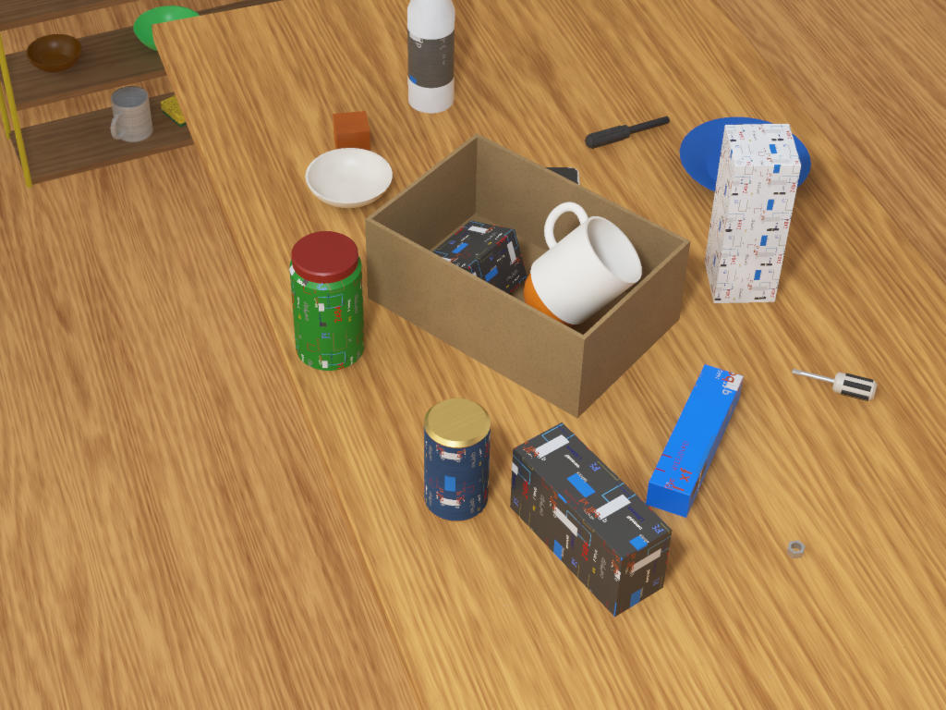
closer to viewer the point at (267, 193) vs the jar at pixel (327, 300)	jar at pixel (327, 300)
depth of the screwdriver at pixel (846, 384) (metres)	1.9
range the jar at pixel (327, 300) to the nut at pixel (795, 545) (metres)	0.5
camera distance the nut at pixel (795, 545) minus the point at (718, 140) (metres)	-0.5
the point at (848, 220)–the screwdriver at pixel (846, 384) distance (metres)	0.3
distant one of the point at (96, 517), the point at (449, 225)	point at (96, 517)
